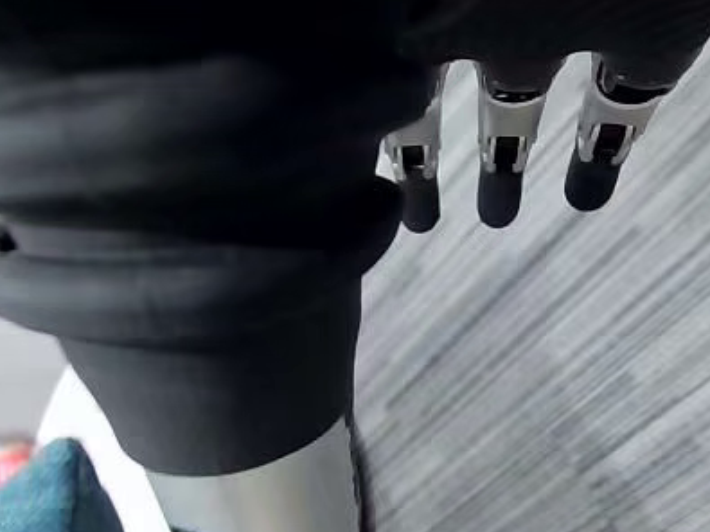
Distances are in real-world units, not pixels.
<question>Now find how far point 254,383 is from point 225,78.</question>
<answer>The distance separating point 225,78 and point 254,383 is roughly 3.1 cm.</answer>
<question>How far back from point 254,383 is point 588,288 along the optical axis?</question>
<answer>From the camera, point 588,288 is more distant than point 254,383 by 58.5 cm.</answer>
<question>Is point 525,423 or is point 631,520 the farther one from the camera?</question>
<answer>Of point 525,423 and point 631,520, the one with the larger depth is point 525,423.</answer>
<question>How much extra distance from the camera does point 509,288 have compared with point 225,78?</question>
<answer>The range offset of point 509,288 beyond point 225,78 is 67.5 cm.</answer>
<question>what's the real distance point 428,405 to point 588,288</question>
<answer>The direct distance between point 428,405 and point 588,288 works out to 28.0 cm.</answer>
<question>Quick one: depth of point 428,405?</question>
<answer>As far as I can tell, point 428,405 is 76.5 cm from the camera.</answer>
